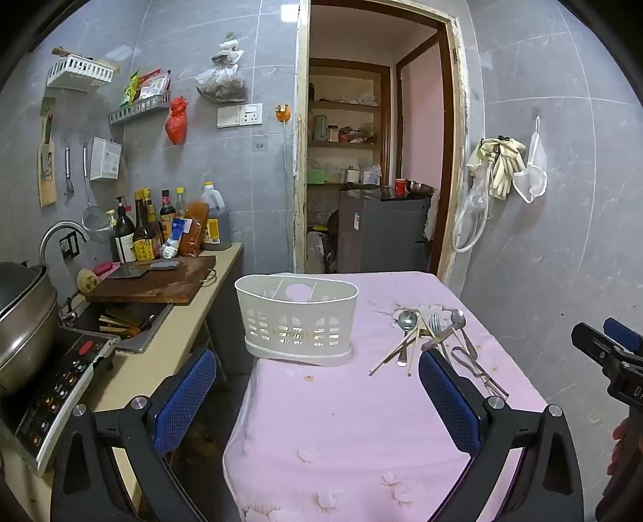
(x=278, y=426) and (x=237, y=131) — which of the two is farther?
(x=237, y=131)

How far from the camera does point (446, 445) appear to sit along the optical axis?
0.23 metres

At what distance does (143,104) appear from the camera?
0.55 meters

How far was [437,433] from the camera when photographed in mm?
255

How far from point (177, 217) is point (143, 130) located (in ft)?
1.40

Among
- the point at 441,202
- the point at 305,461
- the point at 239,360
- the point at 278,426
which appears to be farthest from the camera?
the point at 239,360

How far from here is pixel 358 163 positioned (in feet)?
6.92

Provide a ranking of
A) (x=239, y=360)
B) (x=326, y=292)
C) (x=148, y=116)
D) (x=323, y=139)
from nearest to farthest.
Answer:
(x=326, y=292)
(x=148, y=116)
(x=239, y=360)
(x=323, y=139)

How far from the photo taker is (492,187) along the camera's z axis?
2.441ft

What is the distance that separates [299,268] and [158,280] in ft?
1.93

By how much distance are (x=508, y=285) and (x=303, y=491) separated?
1.02 m

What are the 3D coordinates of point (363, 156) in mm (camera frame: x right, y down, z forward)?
(427, -1156, 2087)

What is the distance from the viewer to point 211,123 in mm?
723

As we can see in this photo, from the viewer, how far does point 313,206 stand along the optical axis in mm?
2124

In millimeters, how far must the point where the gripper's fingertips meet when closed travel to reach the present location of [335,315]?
216

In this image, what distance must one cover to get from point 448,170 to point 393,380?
1.03 meters

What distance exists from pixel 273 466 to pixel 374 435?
0.13 meters

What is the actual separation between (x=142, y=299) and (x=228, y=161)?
585 millimetres

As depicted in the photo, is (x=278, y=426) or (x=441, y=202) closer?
(x=278, y=426)

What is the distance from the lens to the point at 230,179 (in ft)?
2.73

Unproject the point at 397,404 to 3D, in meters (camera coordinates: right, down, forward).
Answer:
(0.114, 0.179, 0.310)

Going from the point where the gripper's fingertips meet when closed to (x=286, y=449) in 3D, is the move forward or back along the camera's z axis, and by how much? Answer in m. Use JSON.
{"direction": "forward", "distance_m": 0.117}

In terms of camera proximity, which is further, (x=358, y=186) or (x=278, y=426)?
(x=358, y=186)

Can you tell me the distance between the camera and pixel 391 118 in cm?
176.3

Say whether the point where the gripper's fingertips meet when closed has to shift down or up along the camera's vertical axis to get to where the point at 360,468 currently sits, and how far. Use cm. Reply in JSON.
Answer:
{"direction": "down", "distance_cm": 18.2}

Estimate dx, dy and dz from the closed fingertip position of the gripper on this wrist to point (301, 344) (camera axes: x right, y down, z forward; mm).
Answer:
(-25, 64, 239)

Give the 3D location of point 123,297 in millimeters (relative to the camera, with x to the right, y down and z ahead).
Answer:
(-491, 45, 483)
